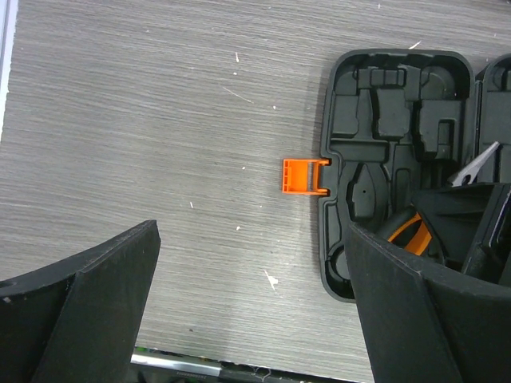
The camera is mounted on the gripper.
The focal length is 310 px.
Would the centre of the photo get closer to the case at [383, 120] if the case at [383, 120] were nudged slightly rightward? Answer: no
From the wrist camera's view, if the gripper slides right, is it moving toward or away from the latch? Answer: toward
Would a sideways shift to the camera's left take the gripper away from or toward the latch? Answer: away from
